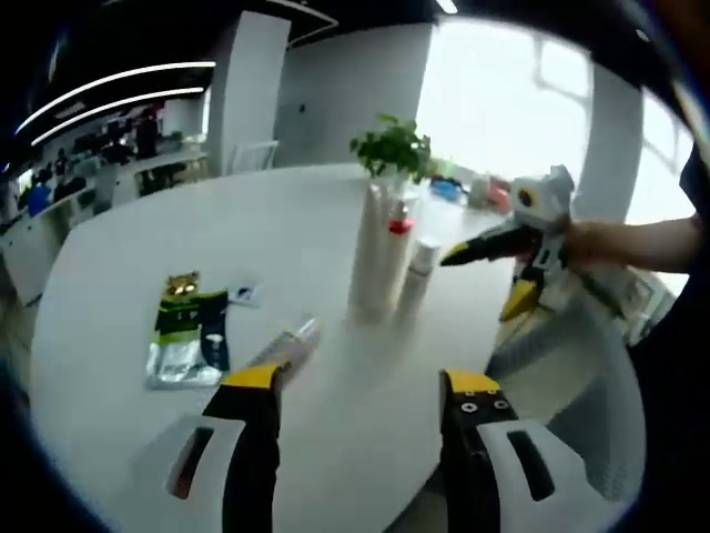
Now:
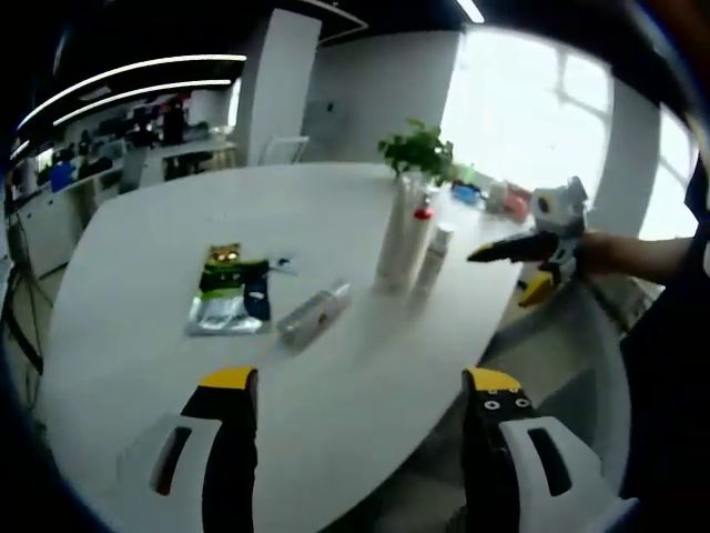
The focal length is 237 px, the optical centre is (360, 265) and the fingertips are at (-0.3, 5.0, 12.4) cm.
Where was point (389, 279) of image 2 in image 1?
[365, 307]
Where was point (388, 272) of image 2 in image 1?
[363, 300]
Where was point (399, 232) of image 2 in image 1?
[373, 251]
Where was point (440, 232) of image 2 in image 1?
[423, 249]
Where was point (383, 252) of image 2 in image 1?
[355, 275]
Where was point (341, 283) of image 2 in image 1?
[307, 319]
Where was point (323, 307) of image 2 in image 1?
[286, 353]
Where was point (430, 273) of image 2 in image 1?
[414, 295]
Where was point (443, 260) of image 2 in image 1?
[427, 280]
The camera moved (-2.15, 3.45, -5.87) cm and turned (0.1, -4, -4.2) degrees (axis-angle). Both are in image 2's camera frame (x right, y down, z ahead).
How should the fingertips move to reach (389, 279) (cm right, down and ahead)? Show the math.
Same point in image 1: (365, 307)
Lens distortion: small
Without the rotation = (365, 307) rotated by (-0.1, 4, 4.2) degrees = (378, 308)
Parallax in y = 308 - 279 = 29 px
Pixels from centre = 308 - 265 = 43 px
Depth = (focal length * move down - pixels from centre * move ahead) / parallax = (237 * 3.45 - 43 * (-5.87)) / 29 = (817.65 - (-252.41)) / 29 = 1070.06 / 29 = 36.9 cm
Right of the camera = (x - centre x) * depth / focal length = (389 - 360) * 36.9 / 237 = 4.5 cm
Down from the camera = (y - centre y) * depth / focal length = (279 - 265) * 36.9 / 237 = 2.2 cm
From the fingertips = (right, down, depth) - fingertips = (4.5, 2.2, 36.9) - (-0.3, 5.0, 12.4) = (4.8, -2.8, 24.5) cm
Between the fingers? no
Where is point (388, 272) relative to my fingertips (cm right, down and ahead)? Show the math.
Same point in image 1: (363, 300)
Lens distortion: small
Without the rotation = (363, 300) rotated by (-0.1, 4, 4.2) degrees = (377, 301)
Parallax in y = 301 - 272 = 29 px
Pixels from centre = 301 - 265 = 36 px
Depth = (focal length * move down - pixels from centre * move ahead) / parallax = (237 * 3.45 - 36 * (-5.87)) / 29 = (817.65 - (-211.32)) / 29 = 1028.97 / 29 = 35.5 cm
Right of the camera = (x - centre x) * depth / focal length = (388 - 360) * 35.5 / 237 = 4.2 cm
Down from the camera = (y - centre y) * depth / focal length = (272 - 265) * 35.5 / 237 = 1.0 cm
From the fingertips = (right, down, depth) - fingertips = (4.2, 1.0, 35.5) - (-0.3, 5.0, 12.4) = (4.5, -4.0, 23.1) cm
Between the fingers? no
